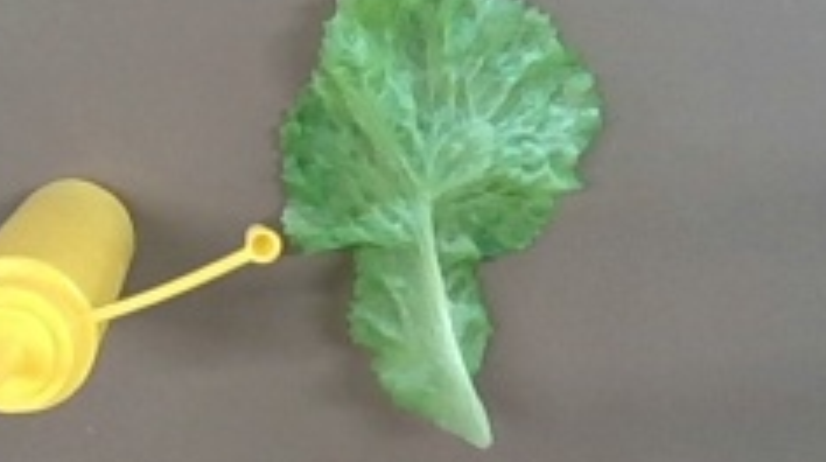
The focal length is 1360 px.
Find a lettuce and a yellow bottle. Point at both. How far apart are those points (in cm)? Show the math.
Lettuce: at (442, 127), depth ≈ 49.7 cm
Yellow bottle: at (22, 316), depth ≈ 38.0 cm
Gap across the image ≈ 15.2 cm
Depth gap = 49.7 − 38.0 = 11.7 cm
Distance = √(gap across the image² + depth gap²) = √(15.2² + 11.7²) = 19.2 cm
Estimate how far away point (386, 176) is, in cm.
50.4
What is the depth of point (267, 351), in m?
0.54
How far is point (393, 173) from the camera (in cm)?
50.1
